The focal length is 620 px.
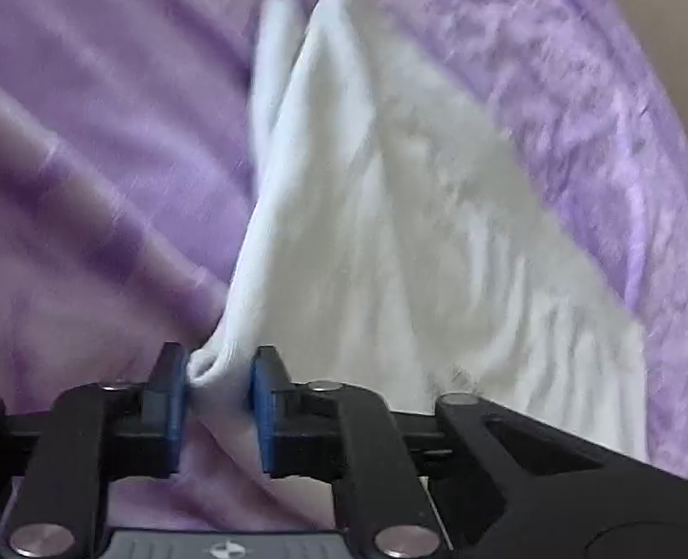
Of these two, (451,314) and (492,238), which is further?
(492,238)

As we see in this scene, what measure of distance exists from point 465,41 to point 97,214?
390 millimetres

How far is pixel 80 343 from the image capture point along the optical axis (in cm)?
16.1

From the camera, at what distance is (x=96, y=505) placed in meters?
0.07

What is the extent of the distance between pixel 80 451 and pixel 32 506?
1.4cm

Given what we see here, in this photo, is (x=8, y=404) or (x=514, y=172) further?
(x=514, y=172)

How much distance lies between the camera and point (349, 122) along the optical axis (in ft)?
0.91

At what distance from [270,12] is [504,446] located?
251 millimetres

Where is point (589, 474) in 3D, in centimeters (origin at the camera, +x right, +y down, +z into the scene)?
(3.4, 2.6, 7.6)

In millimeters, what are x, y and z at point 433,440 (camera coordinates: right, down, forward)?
(15, 26, 97)

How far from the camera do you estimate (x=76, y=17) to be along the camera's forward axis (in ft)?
0.58

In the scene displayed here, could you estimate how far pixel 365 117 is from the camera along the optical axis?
283 millimetres

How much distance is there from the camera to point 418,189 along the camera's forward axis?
0.35 metres

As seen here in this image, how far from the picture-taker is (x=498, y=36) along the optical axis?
53.2 cm

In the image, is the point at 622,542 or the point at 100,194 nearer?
the point at 622,542

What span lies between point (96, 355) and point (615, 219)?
63.0 centimetres

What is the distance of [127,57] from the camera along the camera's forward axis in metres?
0.20
